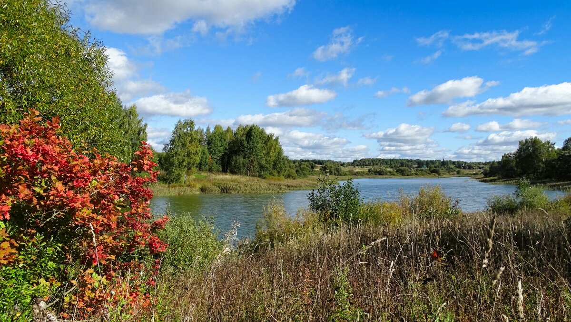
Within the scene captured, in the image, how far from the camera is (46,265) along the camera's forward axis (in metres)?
3.61

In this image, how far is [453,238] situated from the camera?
7070mm

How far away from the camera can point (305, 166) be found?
7969 centimetres

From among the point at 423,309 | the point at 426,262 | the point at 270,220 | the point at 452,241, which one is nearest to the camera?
the point at 423,309

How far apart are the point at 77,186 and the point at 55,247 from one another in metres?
0.69

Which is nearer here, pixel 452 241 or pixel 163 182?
pixel 452 241

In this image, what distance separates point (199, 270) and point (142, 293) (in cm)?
215

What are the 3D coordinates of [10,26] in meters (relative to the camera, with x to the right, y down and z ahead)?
(-6.72, -3.27, 8.30)

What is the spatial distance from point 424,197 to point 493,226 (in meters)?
17.8

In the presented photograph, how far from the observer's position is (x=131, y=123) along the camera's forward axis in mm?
35188

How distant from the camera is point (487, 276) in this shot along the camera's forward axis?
2.98m

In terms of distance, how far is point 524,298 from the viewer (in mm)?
2850

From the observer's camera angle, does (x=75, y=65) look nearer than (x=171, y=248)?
No

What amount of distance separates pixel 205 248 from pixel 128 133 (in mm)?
28427

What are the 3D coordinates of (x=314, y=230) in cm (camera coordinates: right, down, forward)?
(94, 226, 1107)

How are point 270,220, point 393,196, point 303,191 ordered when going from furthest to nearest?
point 303,191 > point 393,196 > point 270,220

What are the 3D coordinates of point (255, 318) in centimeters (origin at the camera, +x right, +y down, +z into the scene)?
(-26, 137, 294)

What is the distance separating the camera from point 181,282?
509 centimetres

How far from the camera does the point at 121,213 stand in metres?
4.73

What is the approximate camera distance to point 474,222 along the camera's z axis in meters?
7.86

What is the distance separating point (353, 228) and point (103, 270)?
5338 millimetres

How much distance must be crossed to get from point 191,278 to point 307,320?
2.10 meters

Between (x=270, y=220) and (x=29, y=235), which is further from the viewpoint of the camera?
(x=270, y=220)
